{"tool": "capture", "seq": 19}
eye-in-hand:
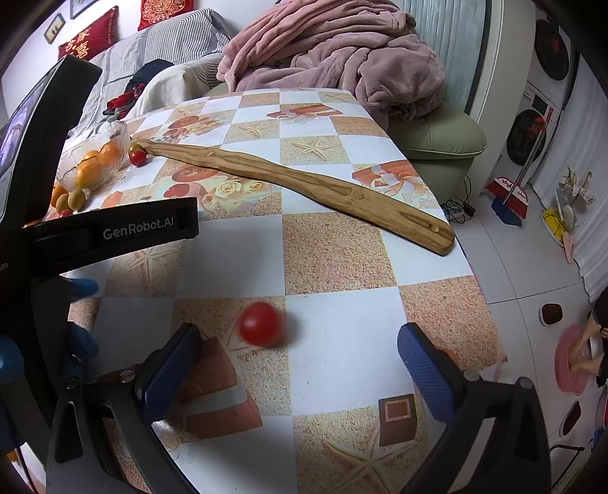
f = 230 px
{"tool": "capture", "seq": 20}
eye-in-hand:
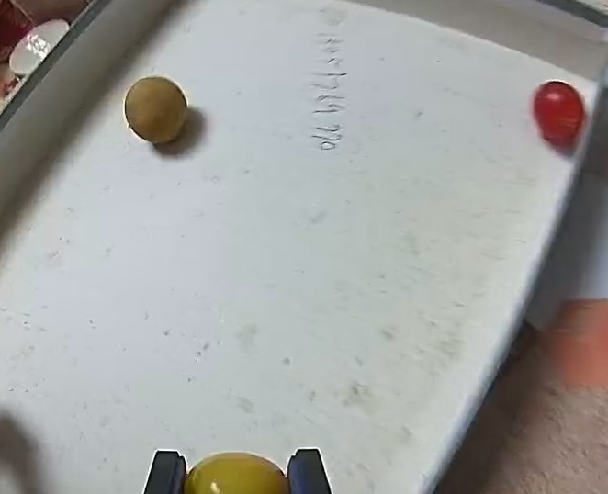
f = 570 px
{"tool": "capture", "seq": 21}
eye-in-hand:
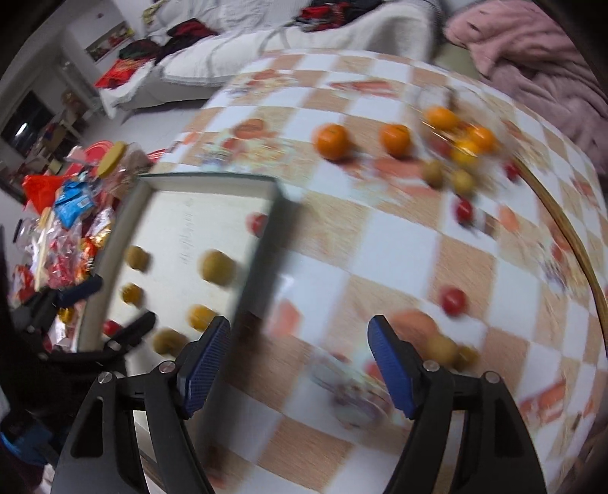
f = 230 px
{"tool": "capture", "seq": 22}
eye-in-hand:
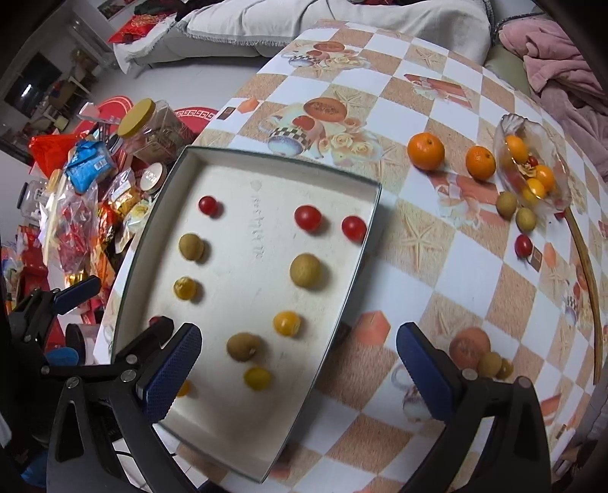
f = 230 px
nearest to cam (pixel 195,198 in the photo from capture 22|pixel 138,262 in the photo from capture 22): pixel 138,262 in the photo from capture 22
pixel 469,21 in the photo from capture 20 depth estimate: 9 in
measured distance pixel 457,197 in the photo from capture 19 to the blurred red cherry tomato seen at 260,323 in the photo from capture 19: 54 in
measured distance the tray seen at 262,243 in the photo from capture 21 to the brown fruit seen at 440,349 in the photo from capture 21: 6 in
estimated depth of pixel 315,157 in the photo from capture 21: 9 in
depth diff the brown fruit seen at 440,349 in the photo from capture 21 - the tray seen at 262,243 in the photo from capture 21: -2 in
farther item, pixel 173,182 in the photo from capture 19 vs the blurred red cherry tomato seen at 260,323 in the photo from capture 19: pixel 173,182 in the photo from capture 19
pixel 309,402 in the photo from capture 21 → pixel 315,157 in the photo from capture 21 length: 9 in
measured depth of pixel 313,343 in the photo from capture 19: 4 in
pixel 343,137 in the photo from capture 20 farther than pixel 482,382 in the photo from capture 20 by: 3 in
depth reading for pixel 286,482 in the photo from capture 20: 4 in
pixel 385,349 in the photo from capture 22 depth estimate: 7 in
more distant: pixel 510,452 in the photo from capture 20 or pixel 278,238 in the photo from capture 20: pixel 278,238 in the photo from capture 20
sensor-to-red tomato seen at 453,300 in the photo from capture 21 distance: 6 in
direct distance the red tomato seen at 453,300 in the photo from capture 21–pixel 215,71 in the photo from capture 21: 50 in
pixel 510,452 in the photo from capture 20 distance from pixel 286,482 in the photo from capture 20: 3 in
